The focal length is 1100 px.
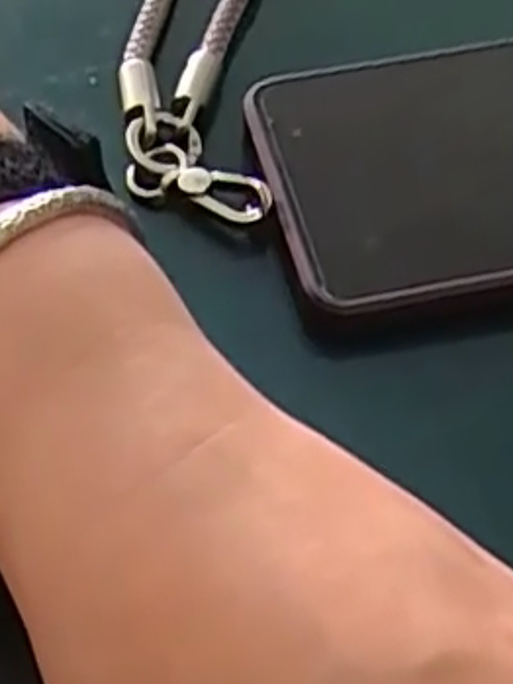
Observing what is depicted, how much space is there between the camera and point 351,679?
151 millimetres

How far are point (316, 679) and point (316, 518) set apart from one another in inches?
1.02

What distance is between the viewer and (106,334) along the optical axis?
0.177m

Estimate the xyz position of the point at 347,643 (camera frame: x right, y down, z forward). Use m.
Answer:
(0.013, 0.042, 0.153)

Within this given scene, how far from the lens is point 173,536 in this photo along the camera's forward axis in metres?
0.160

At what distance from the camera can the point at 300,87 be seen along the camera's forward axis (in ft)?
1.004

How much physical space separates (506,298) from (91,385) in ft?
0.441

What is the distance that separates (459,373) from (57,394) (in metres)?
0.224

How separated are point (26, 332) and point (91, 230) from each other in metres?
0.024

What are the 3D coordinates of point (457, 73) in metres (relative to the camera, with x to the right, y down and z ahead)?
(0.056, -0.075, 0.313)

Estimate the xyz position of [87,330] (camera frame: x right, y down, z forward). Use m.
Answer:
(-0.027, -0.002, 0.176)

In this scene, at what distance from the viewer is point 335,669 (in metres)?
0.151

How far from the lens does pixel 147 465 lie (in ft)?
0.539

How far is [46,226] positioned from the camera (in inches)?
7.25

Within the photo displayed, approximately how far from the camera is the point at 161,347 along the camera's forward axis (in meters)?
0.182

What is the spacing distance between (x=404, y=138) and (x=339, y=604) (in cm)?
20.1

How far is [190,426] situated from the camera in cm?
17.1
